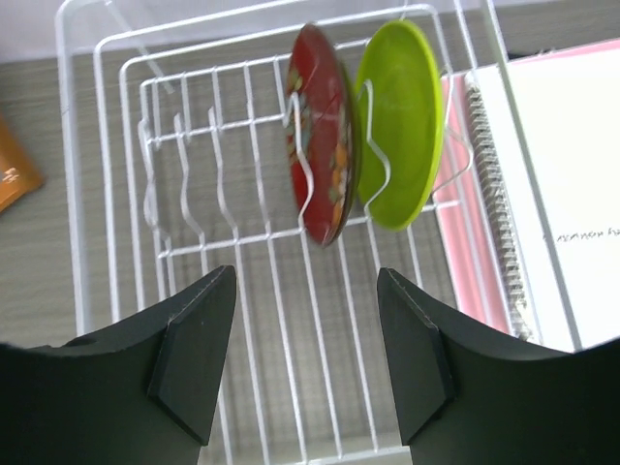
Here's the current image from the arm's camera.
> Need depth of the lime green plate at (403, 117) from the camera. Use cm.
Its depth is about 25.6cm.
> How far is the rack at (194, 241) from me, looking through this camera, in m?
It's 0.359m away.
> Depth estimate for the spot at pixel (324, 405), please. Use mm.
I'd estimate 329mm.
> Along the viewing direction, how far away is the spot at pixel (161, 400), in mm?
Somewhere near 76mm.
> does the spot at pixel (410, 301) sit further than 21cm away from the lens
No.
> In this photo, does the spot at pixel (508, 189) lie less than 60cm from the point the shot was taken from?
Yes.
